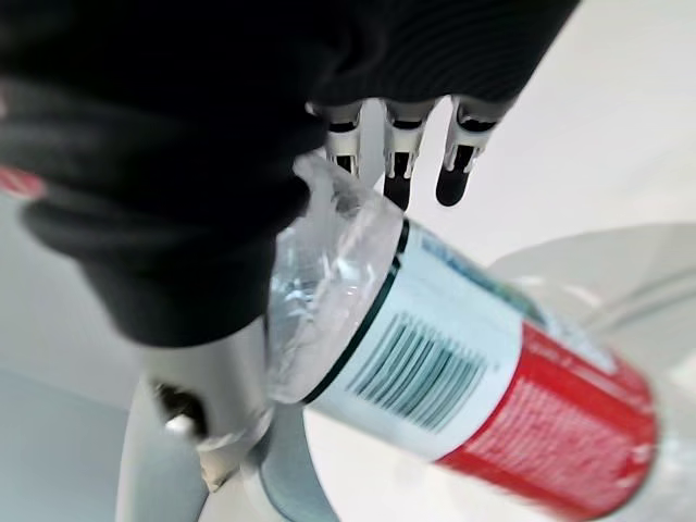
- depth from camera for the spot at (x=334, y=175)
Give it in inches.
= 3
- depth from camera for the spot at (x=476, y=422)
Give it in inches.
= 3
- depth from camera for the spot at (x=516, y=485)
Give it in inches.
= 4
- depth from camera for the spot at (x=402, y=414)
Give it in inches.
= 3
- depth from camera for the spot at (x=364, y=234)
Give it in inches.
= 3
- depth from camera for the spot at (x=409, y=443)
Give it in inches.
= 4
